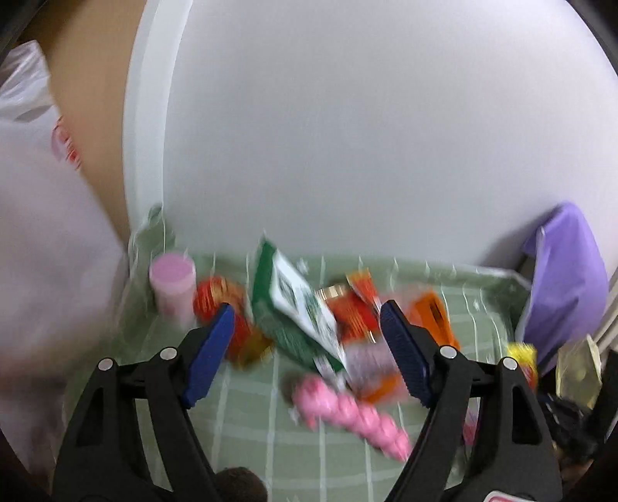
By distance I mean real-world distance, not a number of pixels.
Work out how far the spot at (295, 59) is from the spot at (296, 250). Roughly 22.6 cm.
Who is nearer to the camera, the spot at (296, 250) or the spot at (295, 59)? That's the spot at (295, 59).
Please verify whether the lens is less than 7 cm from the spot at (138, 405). No
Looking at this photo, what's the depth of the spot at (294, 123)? Close to 21.5 cm.
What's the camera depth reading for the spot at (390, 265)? 29.1 cm, roughly.
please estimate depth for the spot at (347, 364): The camera is 19.9 cm from the spot at (347, 364).
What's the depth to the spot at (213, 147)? Roughly 22.9 cm from the viewpoint.
